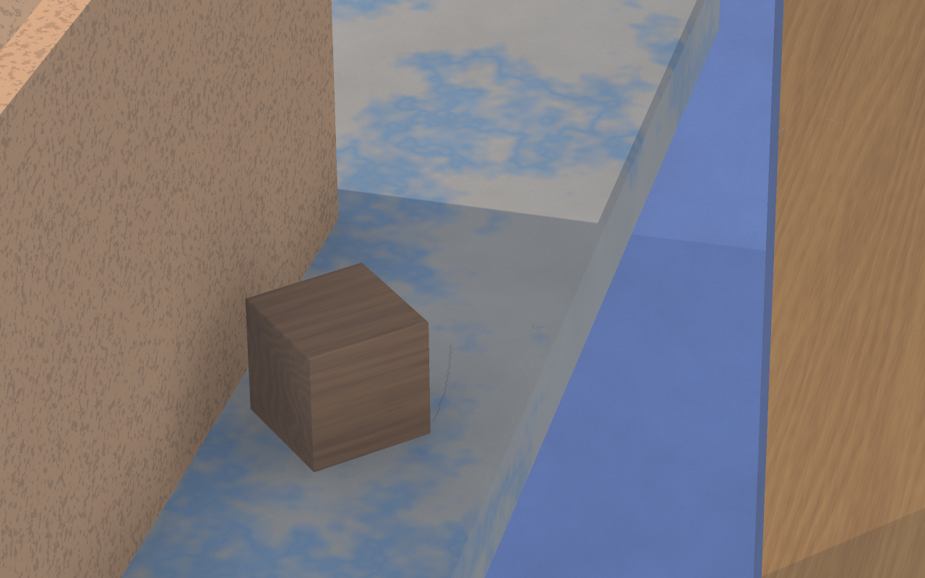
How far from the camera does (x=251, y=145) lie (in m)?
1.064

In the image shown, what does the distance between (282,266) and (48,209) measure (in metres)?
0.207

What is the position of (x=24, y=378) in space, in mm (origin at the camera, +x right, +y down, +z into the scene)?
(-106, 22, 908)

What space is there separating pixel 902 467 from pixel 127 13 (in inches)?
56.47

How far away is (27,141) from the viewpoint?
88.8cm

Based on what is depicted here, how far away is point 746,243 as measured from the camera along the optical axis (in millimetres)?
1441

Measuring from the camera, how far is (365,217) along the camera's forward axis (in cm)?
116.3

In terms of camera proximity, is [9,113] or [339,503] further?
[339,503]

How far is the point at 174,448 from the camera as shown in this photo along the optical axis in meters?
1.031

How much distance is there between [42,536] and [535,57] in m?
0.369

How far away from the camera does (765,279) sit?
1.450 m

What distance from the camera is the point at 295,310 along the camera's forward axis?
104.5 centimetres

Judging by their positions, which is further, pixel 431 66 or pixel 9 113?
pixel 431 66

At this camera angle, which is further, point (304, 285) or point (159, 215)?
point (304, 285)

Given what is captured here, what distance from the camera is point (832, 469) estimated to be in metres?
2.321

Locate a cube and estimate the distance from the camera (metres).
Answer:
(338, 366), 1.029 metres

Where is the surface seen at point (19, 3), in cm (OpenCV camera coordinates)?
(-13.5, -8.7, 114.0)

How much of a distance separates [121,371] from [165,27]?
0.091 metres
